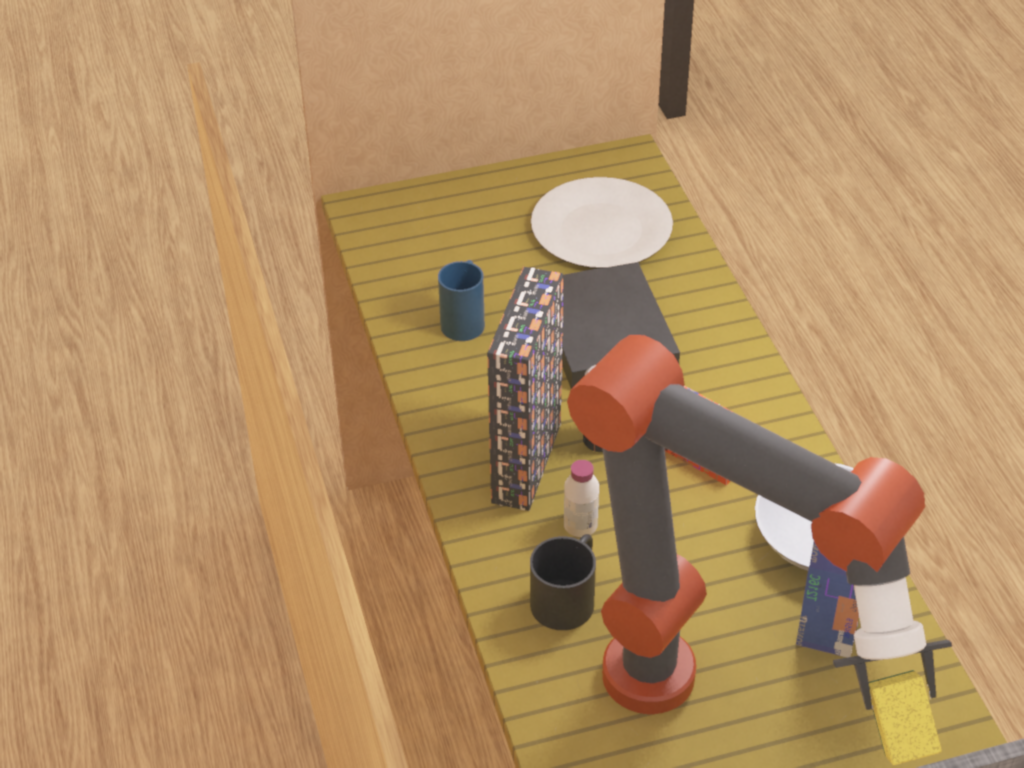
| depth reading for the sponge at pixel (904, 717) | 1.93 metres |
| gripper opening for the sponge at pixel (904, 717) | 0.06 metres |
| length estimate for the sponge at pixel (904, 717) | 0.09 metres |
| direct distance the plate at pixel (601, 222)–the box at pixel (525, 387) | 0.68 metres |
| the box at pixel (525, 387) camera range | 2.27 metres |
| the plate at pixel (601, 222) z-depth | 2.88 metres |
